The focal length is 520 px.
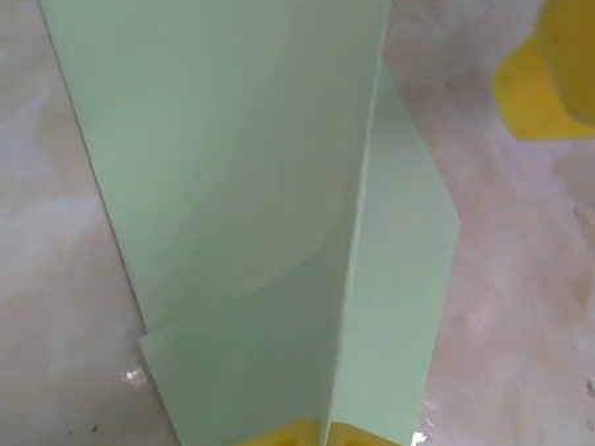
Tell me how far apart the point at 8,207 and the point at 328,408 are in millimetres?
80

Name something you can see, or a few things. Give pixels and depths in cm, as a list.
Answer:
- sheet [234,162]: 13.2 cm

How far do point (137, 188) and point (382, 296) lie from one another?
0.067 m

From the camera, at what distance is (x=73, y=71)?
0.123 meters

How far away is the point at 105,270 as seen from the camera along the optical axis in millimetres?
111

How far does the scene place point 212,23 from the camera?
0.474 feet

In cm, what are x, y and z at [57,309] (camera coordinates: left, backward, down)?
(4.8, -10.4, 1.7)

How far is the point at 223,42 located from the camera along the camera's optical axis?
14.4cm

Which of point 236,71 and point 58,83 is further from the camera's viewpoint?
point 236,71

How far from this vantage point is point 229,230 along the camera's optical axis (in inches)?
4.93

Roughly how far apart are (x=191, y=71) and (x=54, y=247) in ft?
0.187

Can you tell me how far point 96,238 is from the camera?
11.2 cm

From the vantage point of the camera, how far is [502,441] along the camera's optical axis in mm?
135

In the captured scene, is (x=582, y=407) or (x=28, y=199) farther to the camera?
(x=582, y=407)

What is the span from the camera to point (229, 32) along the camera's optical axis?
14.6 centimetres

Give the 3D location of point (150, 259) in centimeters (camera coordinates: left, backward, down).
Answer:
(3.2, -11.5, 0.8)

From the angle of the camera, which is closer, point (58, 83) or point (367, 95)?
point (58, 83)
